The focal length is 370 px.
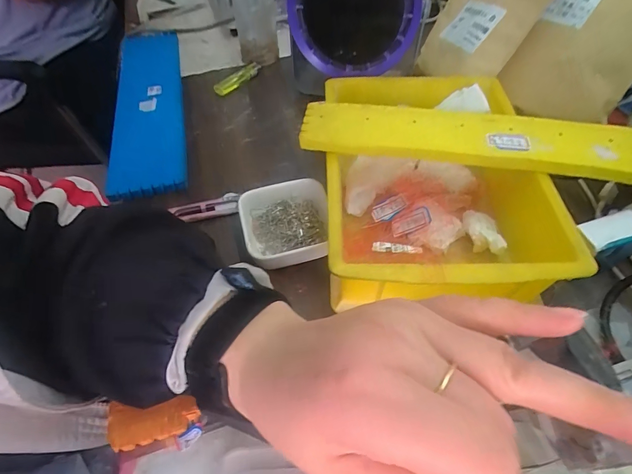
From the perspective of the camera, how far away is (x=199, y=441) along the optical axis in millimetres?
251

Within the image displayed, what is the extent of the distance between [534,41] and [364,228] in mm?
256

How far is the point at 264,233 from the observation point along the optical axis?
0.346m

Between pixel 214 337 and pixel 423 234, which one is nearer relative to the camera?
pixel 214 337

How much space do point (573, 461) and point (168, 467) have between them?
0.755 feet

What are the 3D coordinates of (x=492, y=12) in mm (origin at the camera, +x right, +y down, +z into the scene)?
(187, -238, 390)

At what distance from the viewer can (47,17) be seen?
65.1cm

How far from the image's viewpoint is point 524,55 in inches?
14.77

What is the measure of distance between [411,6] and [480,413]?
0.427m

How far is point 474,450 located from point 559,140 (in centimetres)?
28.8

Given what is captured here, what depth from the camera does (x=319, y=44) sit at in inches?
19.66

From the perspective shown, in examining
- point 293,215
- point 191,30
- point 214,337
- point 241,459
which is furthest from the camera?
point 191,30

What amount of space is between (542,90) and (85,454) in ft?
1.853

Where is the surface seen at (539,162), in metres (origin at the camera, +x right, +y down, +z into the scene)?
(0.174, -0.058, 0.287)

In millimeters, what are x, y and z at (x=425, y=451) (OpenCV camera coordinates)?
(32, 63, 109)

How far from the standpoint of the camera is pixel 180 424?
9.75 inches

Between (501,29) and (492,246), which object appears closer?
(492,246)

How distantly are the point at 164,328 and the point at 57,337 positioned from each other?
58 mm

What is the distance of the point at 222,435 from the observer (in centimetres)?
25.4

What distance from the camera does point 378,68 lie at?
0.447 m

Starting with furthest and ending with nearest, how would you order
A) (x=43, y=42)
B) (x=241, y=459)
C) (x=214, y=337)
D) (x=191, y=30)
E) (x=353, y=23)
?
1. (x=43, y=42)
2. (x=191, y=30)
3. (x=353, y=23)
4. (x=241, y=459)
5. (x=214, y=337)

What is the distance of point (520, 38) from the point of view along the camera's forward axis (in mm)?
375
